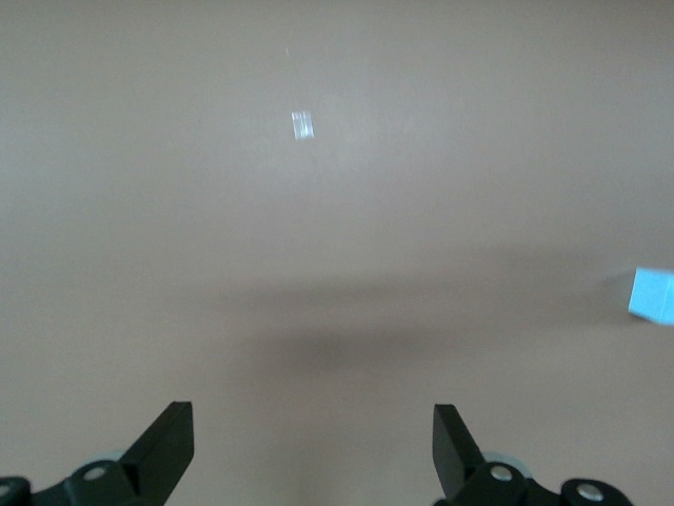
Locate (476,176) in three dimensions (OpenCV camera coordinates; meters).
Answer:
(0.180, -0.107, 0.538)

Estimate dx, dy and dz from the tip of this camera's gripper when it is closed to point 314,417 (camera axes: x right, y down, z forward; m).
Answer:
(-0.028, 0.174, 0.436)

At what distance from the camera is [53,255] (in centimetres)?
56.3

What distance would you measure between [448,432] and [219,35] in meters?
0.543

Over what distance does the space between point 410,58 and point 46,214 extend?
52.8 cm

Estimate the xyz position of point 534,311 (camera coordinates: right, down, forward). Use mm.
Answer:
(272, 76, 569)

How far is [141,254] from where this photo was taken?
0.561 metres

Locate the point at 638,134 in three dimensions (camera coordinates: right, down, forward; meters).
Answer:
(0.389, -0.160, 0.527)

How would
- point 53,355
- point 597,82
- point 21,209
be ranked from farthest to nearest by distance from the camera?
1. point 53,355
2. point 21,209
3. point 597,82

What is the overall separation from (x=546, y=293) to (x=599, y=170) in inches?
6.99

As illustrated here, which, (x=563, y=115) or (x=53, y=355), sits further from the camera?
(x=53, y=355)

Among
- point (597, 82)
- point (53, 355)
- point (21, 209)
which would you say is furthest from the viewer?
point (53, 355)

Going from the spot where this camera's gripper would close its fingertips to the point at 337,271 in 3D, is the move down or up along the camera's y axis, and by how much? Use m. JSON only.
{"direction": "up", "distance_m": 0.043}

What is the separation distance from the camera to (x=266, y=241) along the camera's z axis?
1.826 ft

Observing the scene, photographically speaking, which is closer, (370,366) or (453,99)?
(453,99)

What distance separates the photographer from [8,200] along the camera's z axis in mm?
550

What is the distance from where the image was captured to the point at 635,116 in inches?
20.59

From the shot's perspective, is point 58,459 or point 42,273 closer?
point 42,273

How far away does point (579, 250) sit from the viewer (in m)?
0.554

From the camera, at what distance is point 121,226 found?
0.555 metres

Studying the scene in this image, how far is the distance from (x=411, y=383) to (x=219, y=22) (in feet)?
1.792

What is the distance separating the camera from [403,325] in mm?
575

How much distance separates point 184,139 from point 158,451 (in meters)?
0.487

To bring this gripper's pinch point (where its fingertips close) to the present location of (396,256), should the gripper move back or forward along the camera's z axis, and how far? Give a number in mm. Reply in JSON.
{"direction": "forward", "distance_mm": 394}

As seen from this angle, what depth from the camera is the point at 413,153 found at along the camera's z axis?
53.4cm

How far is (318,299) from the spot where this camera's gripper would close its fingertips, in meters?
0.406

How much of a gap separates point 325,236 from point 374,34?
263 millimetres
